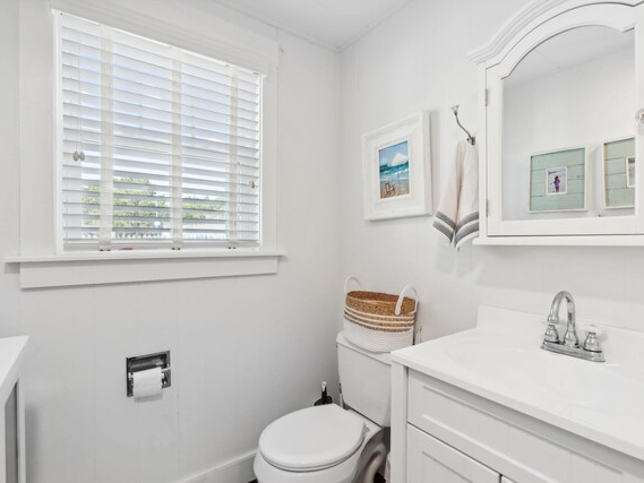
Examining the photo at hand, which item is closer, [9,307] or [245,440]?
[9,307]

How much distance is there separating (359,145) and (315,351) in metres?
1.17

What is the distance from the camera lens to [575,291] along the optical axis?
1073 millimetres

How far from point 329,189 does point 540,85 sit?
113cm

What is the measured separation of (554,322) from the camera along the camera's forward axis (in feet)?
3.44

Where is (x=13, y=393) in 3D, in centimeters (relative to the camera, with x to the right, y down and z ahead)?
(-87, 43, 100)

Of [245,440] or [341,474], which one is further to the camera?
[245,440]

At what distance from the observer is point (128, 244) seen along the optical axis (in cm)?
144

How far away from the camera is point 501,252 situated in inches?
49.3

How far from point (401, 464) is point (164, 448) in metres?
1.03

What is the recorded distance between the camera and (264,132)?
1.75 metres

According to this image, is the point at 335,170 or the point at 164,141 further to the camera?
the point at 335,170

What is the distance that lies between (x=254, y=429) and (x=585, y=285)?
5.14 ft

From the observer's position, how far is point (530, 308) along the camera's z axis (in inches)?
46.4

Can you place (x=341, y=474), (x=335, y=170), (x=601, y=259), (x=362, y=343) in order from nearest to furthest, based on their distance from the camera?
(x=601, y=259), (x=341, y=474), (x=362, y=343), (x=335, y=170)

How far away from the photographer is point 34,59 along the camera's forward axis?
1.25 meters

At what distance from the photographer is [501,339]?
46.3 inches

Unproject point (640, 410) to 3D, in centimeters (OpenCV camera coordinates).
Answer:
(73, 39, 77)

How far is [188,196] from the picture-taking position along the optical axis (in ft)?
5.14

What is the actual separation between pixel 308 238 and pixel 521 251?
3.48 ft

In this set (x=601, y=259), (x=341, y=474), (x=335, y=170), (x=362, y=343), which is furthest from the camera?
(x=335, y=170)

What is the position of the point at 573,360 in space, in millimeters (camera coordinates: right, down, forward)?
(740, 350, 990)

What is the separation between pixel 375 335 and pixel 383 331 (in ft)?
0.13
